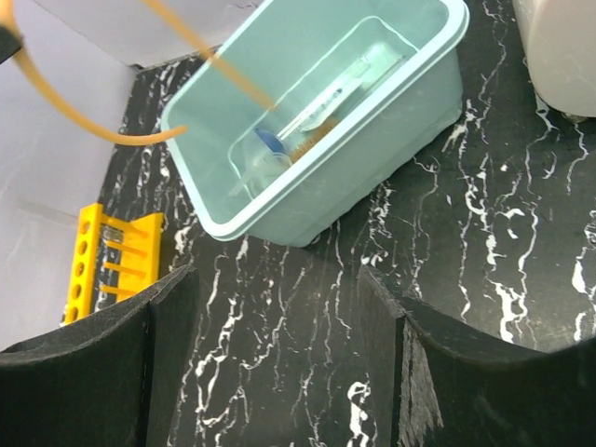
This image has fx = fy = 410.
1. What is the distance between the surface at (102, 356) and the surface at (148, 309), measured point to point (centimetres)?
2.5cm
2. What's the distance to the surface at (102, 356) from the camera position (centimetres)?
7.6cm
3. Estimate, in the real 3D scene, the distance from the surface at (79, 198) to the surface at (211, 228). (in centimetres)
55.3cm
4. How far away does the surface at (211, 228) sit from the point where this was shot (centimetres)?
37.1cm
5. Is the distance from the camera to the surface at (148, 309) smaller than the distance from the camera to the surface at (414, 196)?
Yep
